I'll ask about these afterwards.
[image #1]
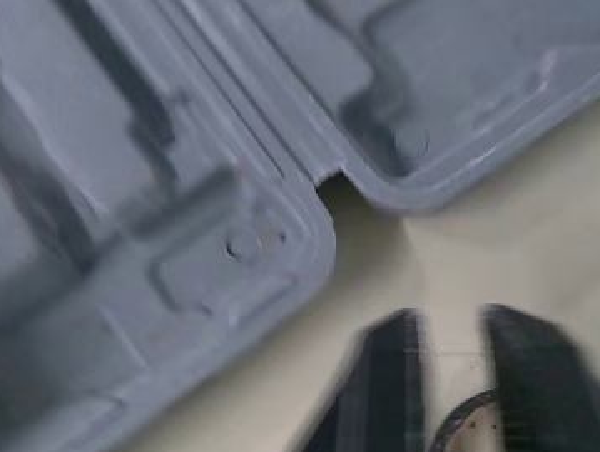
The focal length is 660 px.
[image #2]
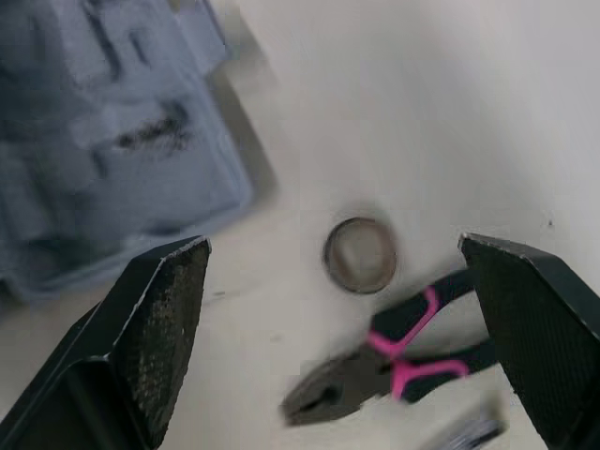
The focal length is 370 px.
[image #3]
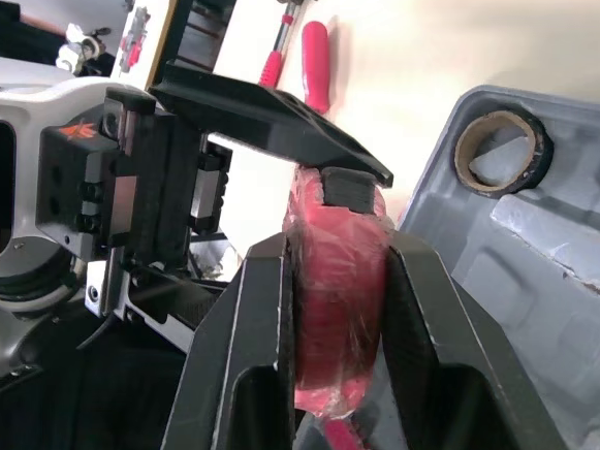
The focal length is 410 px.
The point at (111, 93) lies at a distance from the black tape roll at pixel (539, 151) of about 16.7 cm.
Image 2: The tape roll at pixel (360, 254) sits 21.5 cm from the camera.
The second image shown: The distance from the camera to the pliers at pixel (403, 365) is 19.8 cm.
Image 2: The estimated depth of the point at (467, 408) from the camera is 20.7 cm.
